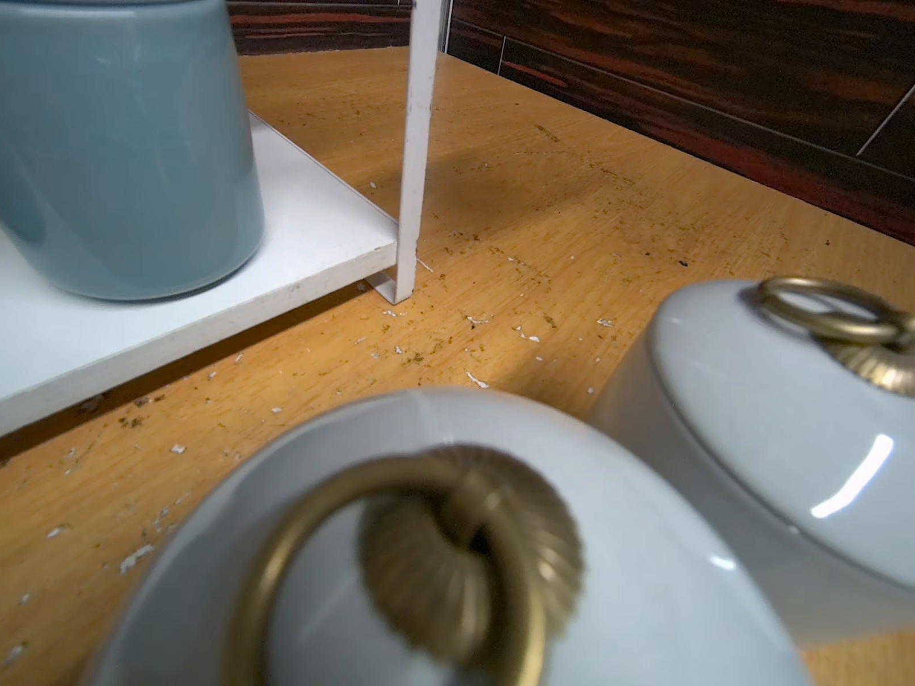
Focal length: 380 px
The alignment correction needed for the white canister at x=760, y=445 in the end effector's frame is 5.8 centimetres right and 4.3 centimetres up.
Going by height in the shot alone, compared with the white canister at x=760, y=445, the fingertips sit lower.
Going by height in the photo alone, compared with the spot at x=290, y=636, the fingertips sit higher.
